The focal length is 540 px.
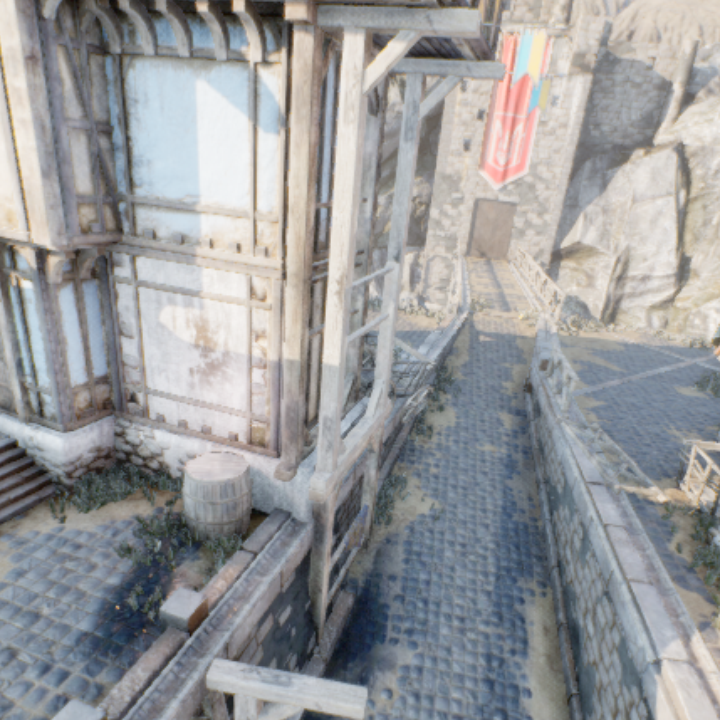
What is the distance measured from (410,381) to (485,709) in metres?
7.04

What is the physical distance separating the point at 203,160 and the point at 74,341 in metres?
3.52

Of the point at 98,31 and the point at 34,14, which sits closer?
the point at 34,14

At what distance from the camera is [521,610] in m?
10.5

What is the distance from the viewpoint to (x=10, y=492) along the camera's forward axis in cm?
828

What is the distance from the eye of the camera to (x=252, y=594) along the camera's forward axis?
22.6 ft

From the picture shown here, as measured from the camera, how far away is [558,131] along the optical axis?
123 feet

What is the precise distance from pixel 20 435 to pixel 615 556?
988 cm

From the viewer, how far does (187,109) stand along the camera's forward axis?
7.50 m

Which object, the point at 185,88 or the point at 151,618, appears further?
the point at 185,88

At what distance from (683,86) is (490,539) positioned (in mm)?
38460

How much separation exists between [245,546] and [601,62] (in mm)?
42284

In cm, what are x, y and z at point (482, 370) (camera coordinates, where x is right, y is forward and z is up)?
(444, 1938, -48)

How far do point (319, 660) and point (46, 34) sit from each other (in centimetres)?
986

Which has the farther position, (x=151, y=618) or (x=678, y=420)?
(x=678, y=420)

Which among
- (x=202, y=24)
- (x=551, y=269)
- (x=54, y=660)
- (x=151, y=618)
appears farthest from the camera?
(x=551, y=269)

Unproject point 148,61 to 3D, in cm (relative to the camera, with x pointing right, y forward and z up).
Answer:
(-272, 750, 378)

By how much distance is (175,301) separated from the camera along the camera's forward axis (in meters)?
8.41

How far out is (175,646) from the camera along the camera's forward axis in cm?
587

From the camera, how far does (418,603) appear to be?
34.5 ft

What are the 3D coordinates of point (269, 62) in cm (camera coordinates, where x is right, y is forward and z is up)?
(-108, 696, 350)

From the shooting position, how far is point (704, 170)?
36.6 m

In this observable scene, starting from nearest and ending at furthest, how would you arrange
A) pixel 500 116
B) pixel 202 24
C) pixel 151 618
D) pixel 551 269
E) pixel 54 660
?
pixel 54 660, pixel 151 618, pixel 202 24, pixel 500 116, pixel 551 269
